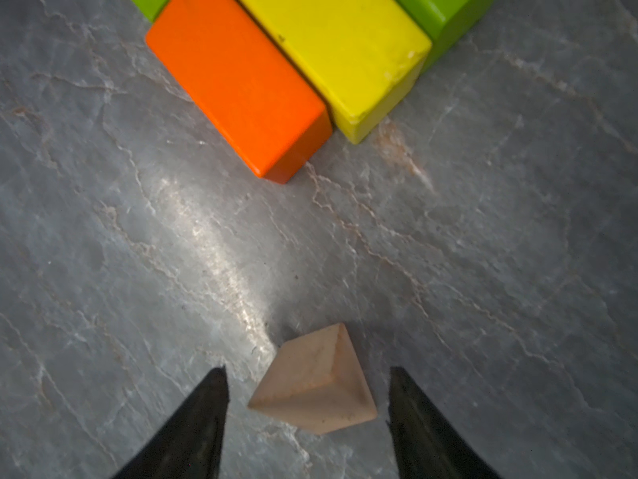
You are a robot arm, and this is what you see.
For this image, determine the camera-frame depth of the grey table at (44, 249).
12.9 centimetres

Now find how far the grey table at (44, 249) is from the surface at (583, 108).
24.1 centimetres

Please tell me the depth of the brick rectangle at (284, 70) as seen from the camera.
7.9 centimetres

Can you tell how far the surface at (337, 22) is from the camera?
7.7 centimetres

